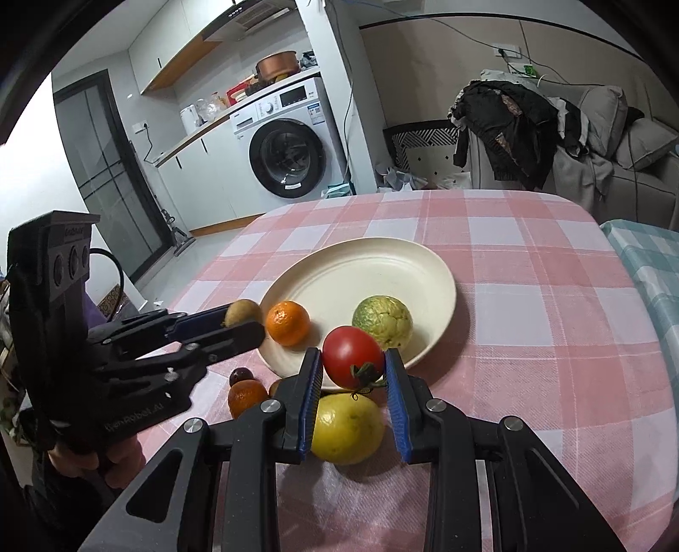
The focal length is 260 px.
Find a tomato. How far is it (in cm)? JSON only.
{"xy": [347, 345], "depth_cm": 11.9}
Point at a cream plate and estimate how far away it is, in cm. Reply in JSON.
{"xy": [331, 280], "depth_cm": 32.0}
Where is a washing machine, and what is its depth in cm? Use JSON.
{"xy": [286, 133], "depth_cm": 141.1}
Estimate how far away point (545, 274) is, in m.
0.245
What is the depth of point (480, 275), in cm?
27.4
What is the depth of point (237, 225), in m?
2.229
